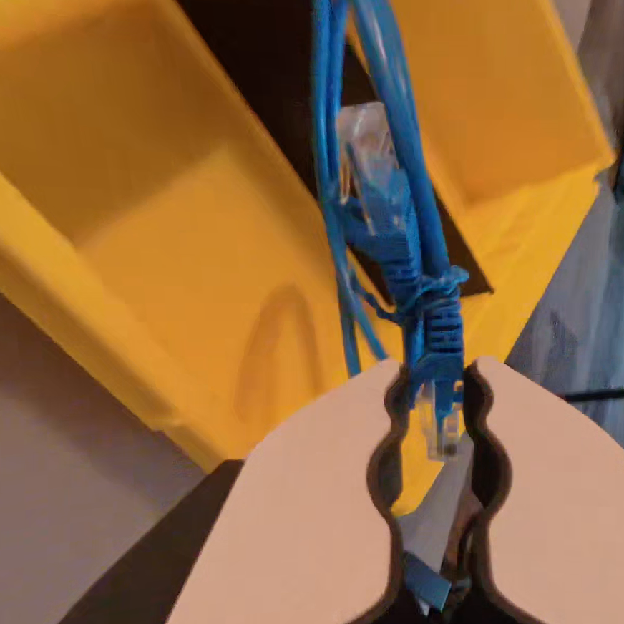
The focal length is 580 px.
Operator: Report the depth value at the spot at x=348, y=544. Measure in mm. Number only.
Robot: 76
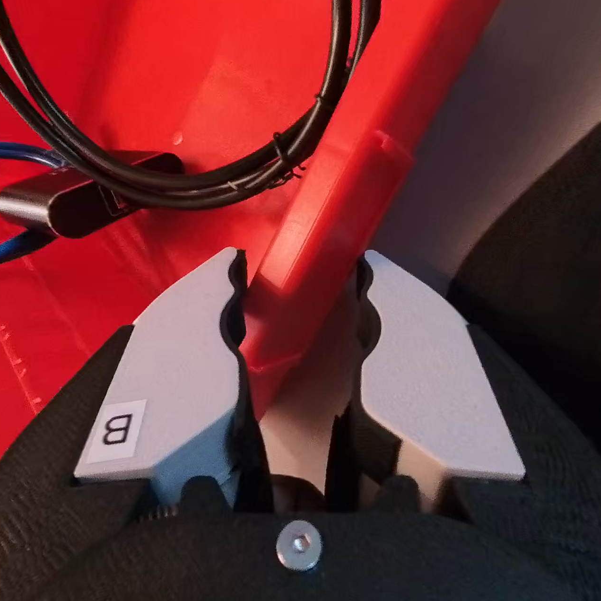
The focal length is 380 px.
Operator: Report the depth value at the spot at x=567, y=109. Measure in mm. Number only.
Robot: 113
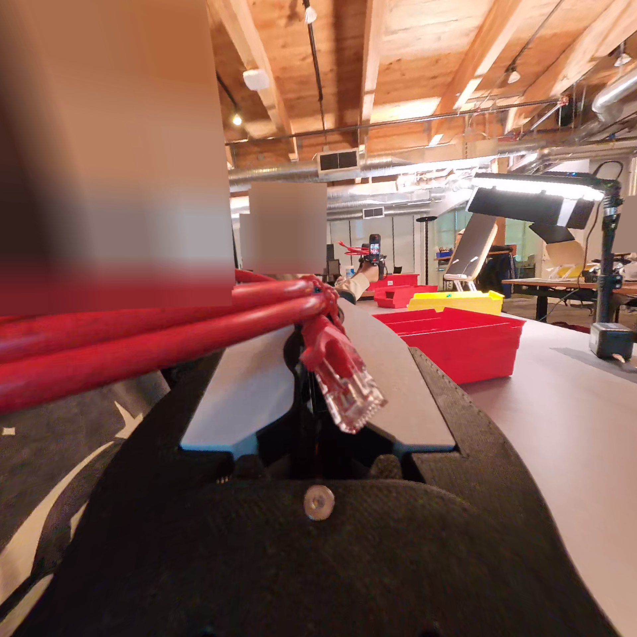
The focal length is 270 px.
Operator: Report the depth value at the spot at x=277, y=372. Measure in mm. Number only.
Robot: 83
